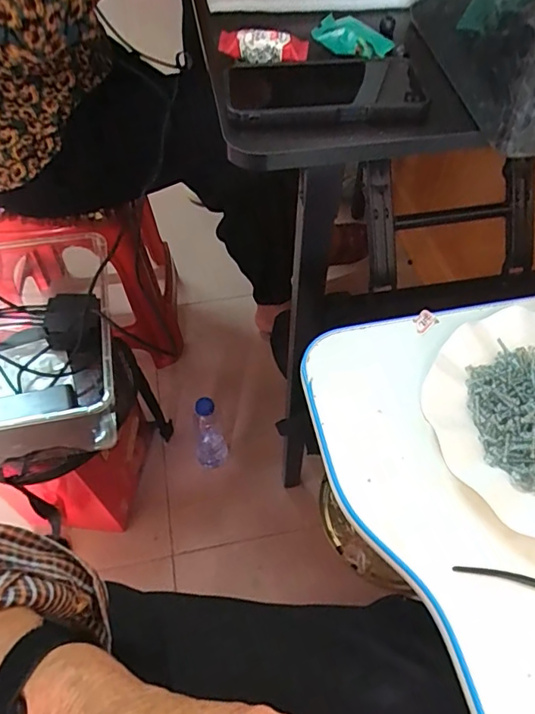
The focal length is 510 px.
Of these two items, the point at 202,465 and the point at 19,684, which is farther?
the point at 202,465

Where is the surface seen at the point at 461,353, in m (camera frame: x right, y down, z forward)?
(0.146, -0.003, 0.384)

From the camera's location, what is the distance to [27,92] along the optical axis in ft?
2.18

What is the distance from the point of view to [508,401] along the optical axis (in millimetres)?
354

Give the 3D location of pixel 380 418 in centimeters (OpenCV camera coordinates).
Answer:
(8.3, 4.6, 37.7)

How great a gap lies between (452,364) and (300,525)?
0.67 metres

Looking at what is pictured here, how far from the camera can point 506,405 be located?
0.35 meters

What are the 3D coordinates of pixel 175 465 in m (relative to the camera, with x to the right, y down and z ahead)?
(-0.190, 0.223, 1.055)

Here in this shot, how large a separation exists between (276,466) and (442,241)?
2.376ft

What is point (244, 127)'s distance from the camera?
1.348 ft

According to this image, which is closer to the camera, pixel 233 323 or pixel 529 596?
pixel 529 596

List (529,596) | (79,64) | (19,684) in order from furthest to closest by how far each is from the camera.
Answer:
(79,64) → (529,596) → (19,684)

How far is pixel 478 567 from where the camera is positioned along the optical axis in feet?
1.03

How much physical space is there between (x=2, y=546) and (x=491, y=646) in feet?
0.97

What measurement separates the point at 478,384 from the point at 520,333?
2.47 inches

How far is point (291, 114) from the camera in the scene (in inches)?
16.00

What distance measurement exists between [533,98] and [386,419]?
9.44 inches

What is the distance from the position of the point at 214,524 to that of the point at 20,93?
0.77 metres

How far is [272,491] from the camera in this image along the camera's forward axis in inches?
40.07

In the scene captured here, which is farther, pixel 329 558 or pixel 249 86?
pixel 329 558

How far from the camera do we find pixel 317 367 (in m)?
0.40

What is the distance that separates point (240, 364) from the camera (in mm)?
1214

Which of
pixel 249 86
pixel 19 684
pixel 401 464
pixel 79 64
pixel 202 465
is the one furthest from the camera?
pixel 202 465
